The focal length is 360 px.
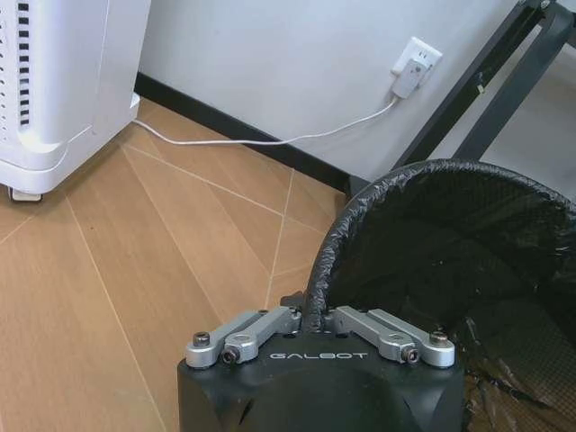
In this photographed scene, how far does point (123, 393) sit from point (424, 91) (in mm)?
869

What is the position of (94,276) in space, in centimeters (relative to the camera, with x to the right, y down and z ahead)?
(-29.3, 7.9, 52.7)

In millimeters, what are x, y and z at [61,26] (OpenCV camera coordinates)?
(-259, -224, 397)

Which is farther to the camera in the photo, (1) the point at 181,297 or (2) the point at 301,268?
(2) the point at 301,268

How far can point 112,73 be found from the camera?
564 mm

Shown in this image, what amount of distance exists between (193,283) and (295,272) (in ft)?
0.71

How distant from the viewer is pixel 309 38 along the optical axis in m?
0.82

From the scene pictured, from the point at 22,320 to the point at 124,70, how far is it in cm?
42.2

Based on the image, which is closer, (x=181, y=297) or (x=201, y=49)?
(x=181, y=297)

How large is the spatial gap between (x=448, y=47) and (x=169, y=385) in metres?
0.87

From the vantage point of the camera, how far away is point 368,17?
2.568 ft

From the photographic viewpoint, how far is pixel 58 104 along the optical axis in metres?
0.46

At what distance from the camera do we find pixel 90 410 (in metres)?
0.41

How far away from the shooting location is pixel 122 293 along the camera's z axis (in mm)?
528

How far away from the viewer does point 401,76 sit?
0.82m

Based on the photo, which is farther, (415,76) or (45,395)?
(415,76)

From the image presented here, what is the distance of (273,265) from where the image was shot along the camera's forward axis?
2.336ft
